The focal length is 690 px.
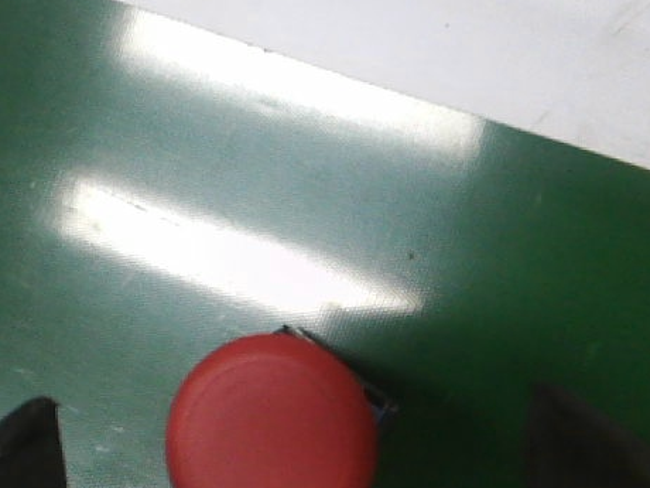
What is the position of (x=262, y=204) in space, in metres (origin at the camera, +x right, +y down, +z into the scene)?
(-0.018, -0.011, 0.201)

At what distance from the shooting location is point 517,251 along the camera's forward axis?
193mm

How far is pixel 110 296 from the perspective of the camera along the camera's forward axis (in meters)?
0.201

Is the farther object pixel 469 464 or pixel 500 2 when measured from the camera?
pixel 500 2

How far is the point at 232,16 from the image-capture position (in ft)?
0.943

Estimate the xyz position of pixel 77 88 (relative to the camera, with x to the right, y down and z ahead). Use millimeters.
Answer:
(-76, -48, 211)

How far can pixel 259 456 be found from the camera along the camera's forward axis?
12.3 cm

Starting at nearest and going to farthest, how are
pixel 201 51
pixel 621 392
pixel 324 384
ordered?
1. pixel 324 384
2. pixel 621 392
3. pixel 201 51

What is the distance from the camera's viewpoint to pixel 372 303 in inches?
7.65

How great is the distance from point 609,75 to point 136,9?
174 millimetres

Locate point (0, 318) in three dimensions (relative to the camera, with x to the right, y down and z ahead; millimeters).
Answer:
(-96, 22, 203)

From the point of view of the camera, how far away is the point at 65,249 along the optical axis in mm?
204

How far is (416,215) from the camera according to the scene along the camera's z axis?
196mm

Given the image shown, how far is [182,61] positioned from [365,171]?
65 millimetres

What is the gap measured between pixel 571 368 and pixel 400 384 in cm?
4.5

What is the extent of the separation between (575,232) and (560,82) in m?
0.100

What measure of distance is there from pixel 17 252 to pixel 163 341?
0.174 feet

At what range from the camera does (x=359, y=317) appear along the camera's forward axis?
19.4cm

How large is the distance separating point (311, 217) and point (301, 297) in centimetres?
2.3

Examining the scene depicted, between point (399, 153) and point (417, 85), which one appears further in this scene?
point (417, 85)

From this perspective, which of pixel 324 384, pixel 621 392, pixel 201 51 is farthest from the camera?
pixel 201 51

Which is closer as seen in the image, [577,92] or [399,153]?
[399,153]

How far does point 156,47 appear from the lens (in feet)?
0.691
